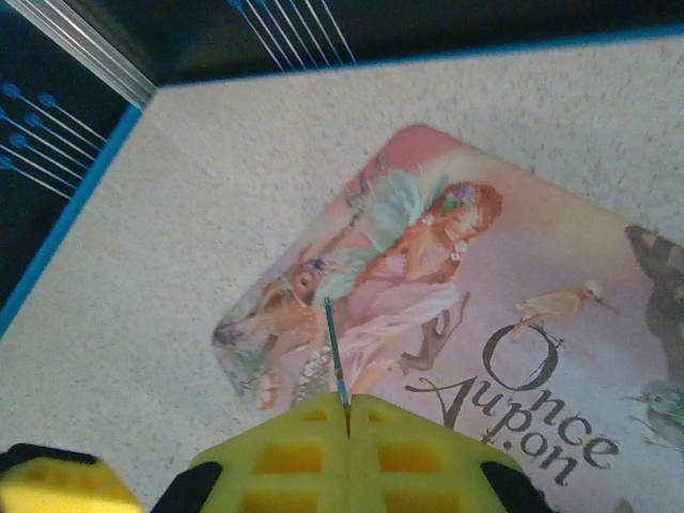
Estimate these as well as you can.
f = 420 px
Find the depth of pixel [222, 115].
Options: 52.5 centimetres | 110.1 centimetres
52.5 centimetres
What's the as-the-crow-flies distance from pixel [222, 115] to pixel [131, 171]?
Options: 8.4 centimetres | 16.4 centimetres
16.4 centimetres
What's the difference between how far pixel [223, 265] is and how far pixel [527, 300] is from the camera?
Options: 11.8 centimetres | 23.0 centimetres | 44.8 centimetres
23.0 centimetres
Tell me if pixel [415, 187] is beyond 10 centimetres from the camera.
Options: No | Yes
Yes
Can you see whether pixel [539, 331] or pixel [29, 149] is farther from the camera?
Options: pixel [29, 149] | pixel [539, 331]
pixel [29, 149]
what's the real distance pixel [415, 187] to pixel [539, 331]
Options: 4.4 centimetres | 9.8 centimetres | 6.6 centimetres
9.8 centimetres
How far back from the lens is pixel [131, 171]?
Options: 58.0 centimetres | 27.9 centimetres
58.0 centimetres
